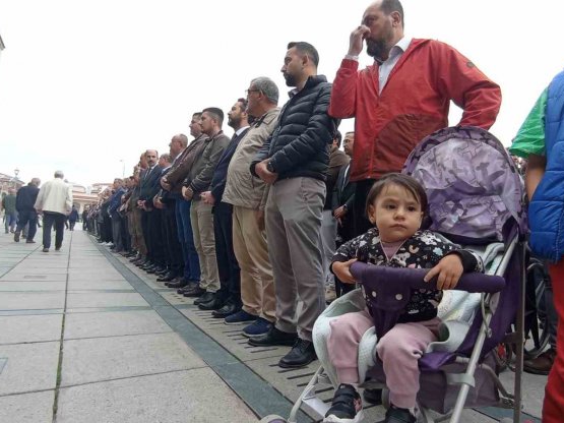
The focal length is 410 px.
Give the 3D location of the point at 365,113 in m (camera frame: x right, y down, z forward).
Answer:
(0.53, -0.62, 2.58)

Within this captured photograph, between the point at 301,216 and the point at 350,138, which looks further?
the point at 350,138

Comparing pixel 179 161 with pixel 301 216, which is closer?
pixel 301 216

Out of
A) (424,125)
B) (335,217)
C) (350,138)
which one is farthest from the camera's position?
(350,138)

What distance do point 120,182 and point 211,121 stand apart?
925 centimetres

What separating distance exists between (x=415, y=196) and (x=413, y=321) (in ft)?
1.71

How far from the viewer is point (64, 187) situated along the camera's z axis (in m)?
10.6

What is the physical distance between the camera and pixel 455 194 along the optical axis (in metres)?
1.89

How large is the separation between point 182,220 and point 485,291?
15.7 ft

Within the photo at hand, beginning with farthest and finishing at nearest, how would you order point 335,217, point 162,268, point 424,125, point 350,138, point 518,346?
point 162,268
point 350,138
point 335,217
point 424,125
point 518,346

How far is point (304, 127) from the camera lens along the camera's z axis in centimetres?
309

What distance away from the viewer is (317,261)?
2.90 metres

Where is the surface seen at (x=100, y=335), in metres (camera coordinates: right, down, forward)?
(-1.45, 0.98, 3.26)

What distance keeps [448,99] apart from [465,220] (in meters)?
0.94

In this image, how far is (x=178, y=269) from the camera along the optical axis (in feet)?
21.1

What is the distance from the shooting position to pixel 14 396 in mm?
2084

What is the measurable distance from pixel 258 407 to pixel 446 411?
94cm

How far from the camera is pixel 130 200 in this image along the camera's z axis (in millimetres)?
9439

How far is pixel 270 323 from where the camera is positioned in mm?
3427

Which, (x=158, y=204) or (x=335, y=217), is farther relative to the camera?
(x=158, y=204)

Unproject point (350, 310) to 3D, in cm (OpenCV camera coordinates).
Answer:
(31, 45, 183)

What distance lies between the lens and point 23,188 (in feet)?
42.2

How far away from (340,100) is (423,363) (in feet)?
5.95
